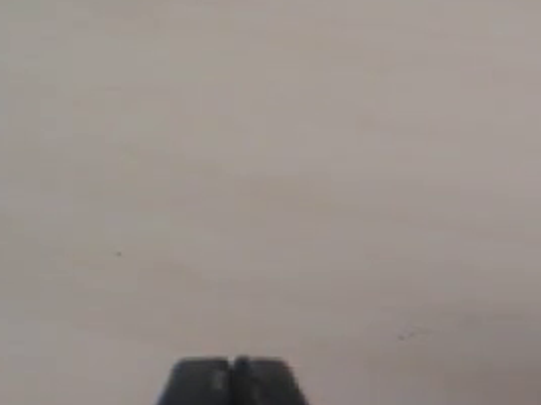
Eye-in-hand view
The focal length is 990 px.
point (295, 190) distance to camera: 45.6 centimeters.
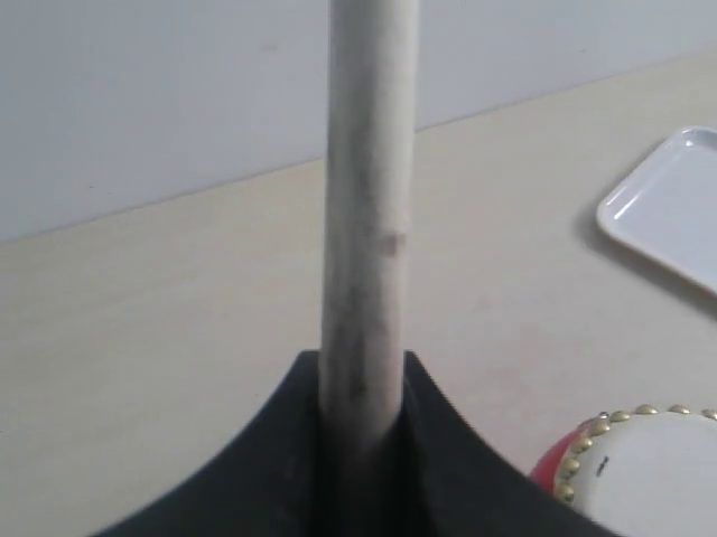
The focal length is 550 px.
point (50, 488) distance to camera: 34.7 centimeters.
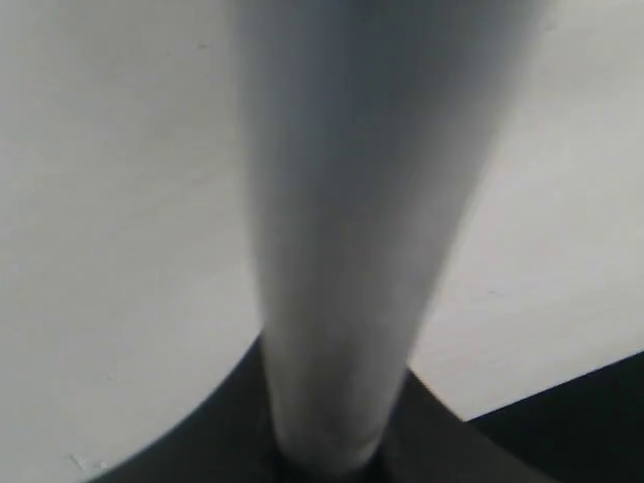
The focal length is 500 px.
point (488, 181) distance to camera: 26.4 centimeters.
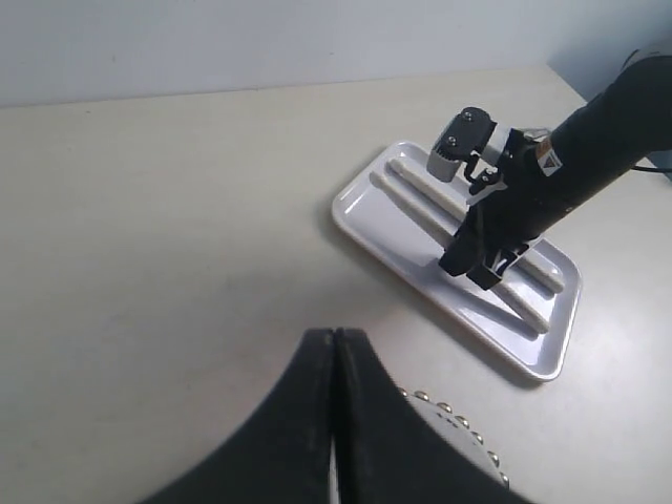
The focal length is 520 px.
point (403, 129) distance to camera: 65.2 centimeters.
